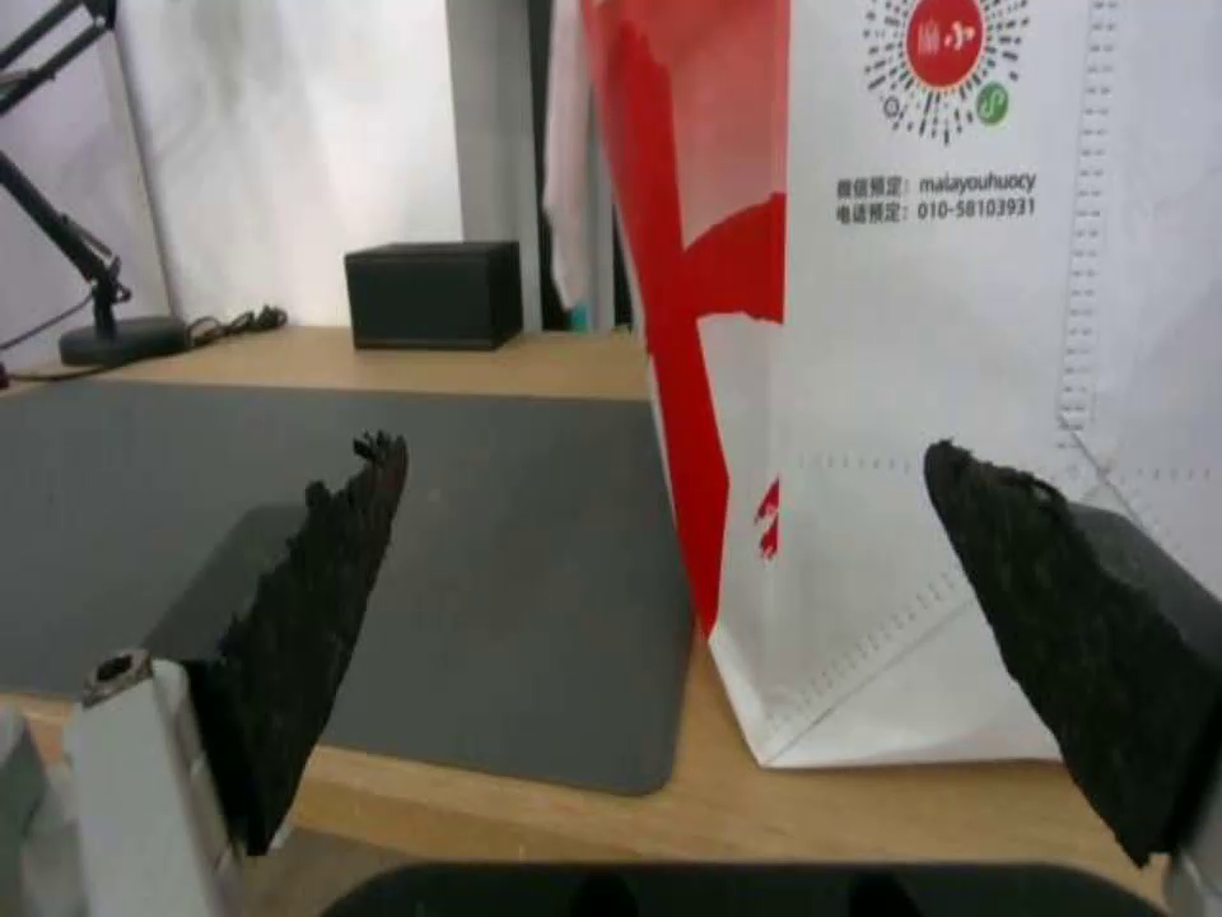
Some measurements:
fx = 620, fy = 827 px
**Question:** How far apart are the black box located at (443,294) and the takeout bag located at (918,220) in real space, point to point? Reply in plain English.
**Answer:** Looks like 66.4 centimeters.

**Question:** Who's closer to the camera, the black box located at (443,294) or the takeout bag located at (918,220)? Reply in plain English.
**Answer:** The takeout bag sits closer.

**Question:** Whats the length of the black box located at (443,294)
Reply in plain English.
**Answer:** I make the black box located at (443,294) about 22.3 centimeters.

